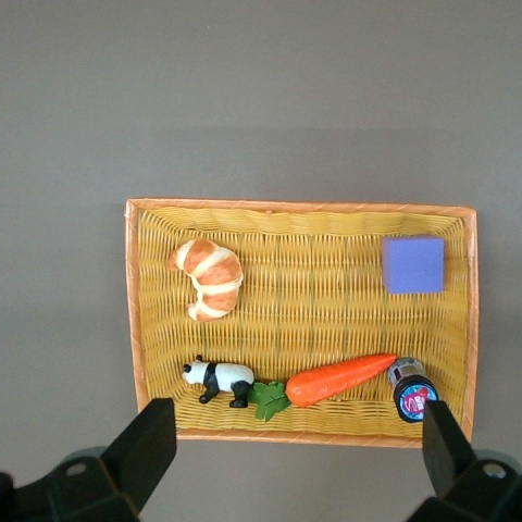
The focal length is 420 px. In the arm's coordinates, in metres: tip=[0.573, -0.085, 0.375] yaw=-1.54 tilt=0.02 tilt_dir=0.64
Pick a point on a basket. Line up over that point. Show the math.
Basket: at (315, 307)
Where the gripper would land: (321, 293)
Gap right in the picture ≈ -0.008 m
Gap up in the picture ≈ -0.018 m
Picture right, in the arm's axes = (cos(yaw), sin(yaw)) = (cos(-1.54), sin(-1.54)) = (0.031, -1.000)
Picture up, in the arm's axes = (-sin(yaw), cos(yaw)) = (1.000, 0.031)
Move = gap right * picture right + gap up * picture up = -0.008 * (0.031, -1.000) + (-0.018) * (1.000, 0.031) = (-0.018, 0.007) m
Goal = tip + move = (0.573, -0.085) + (-0.018, 0.007) = (0.555, -0.078) m
Length of the move = sqrt((-0.018)^2 + 0.007^2) = 0.019 m
Already lined up (within 0.02 m)? 0.019 < 0.02, so yes
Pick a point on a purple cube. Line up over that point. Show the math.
Purple cube: at (412, 260)
Where the gripper would land: (321, 293)
Gap right in the picture ≈ 0.103 m
Gap up in the picture ≈ 0.044 m
Picture right, in the arm's axes = (cos(yaw), sin(yaw)) = (cos(-1.54), sin(-1.54)) = (0.031, -1.000)
Picture up, in the arm's axes = (-sin(yaw), cos(yaw)) = (1.000, 0.031)
Move = gap right * picture right + gap up * picture up = 0.103 * (0.031, -1.000) + 0.044 * (1.000, 0.031) = (0.047, -0.102) m
Goal = tip + move = (0.573, -0.085) + (0.047, -0.102) = (0.620, -0.187) m
Length of the move = sqrt(0.047^2 + (-0.102)^2) = 0.112 m
Already lined up (within 0.02 m)? 0.112 >= 0.02, so no
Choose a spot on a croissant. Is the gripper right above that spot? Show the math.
Croissant: at (214, 269)
Where the gripper would land: (321, 293)
Gap right in the picture ≈ -0.121 m
Gap up in the picture ≈ 0.038 m
Picture right, in the arm's axes = (cos(yaw), sin(yaw)) = (cos(-1.54), sin(-1.54)) = (0.031, -1.000)
Picture up, in the arm's axes = (-sin(yaw), cos(yaw)) = (1.000, 0.031)
Move = gap right * picture right + gap up * picture up = -0.121 * (0.031, -1.000) + 0.038 * (1.000, 0.031) = (0.034, 0.122) m
Goal = tip + move = (0.573, -0.085) + (0.034, 0.122) = (0.607, 0.037) m
Length of the move = sqrt(0.034^2 + 0.122^2) = 0.127 m
Lined up (within 0.02 m)? 0.127 >= 0.02, so no
